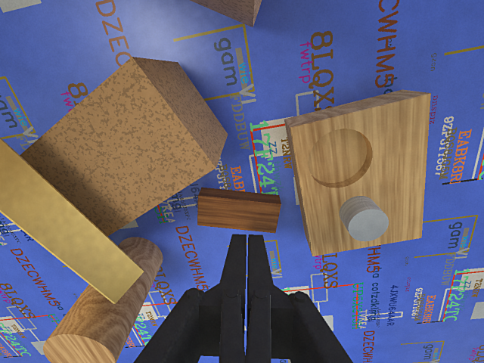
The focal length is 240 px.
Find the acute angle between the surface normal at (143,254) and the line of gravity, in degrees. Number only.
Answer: 90
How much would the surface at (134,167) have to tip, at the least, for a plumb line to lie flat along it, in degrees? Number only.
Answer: 90
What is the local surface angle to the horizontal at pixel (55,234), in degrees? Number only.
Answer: 54
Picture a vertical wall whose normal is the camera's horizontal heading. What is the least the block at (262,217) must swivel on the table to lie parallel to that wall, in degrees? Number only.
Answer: 6
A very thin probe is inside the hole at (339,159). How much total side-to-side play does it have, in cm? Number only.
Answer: 4
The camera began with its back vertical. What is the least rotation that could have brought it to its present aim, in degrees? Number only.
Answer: 65
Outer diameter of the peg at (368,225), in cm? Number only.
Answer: 2
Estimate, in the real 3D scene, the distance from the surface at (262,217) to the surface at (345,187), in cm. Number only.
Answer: 6
